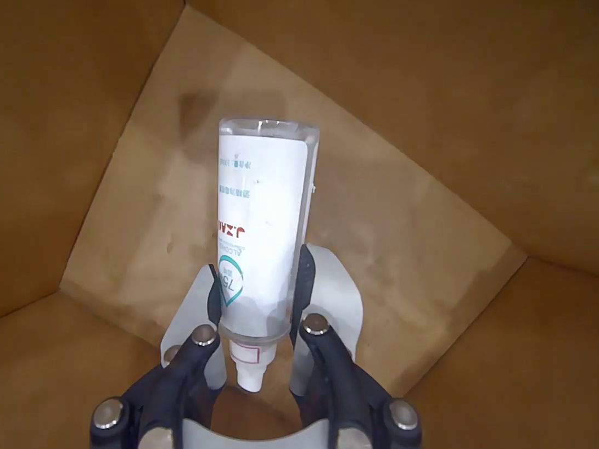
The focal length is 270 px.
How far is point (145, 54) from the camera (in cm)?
15.0
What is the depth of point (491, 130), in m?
0.10
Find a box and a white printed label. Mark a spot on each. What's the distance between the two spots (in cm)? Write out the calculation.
Box: pixel (34, 129), depth ≈ 11.0 cm
White printed label: pixel (261, 196), depth ≈ 9.3 cm
Offset across the image ≈ 10.6 cm
Depth offset = 11.0 - 9.3 = 1.7 cm
Straight-line distance = √(offset across the image² + depth offset²) = √(10.6² + 1.7²) = 10.7 cm
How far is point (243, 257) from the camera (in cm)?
10.2
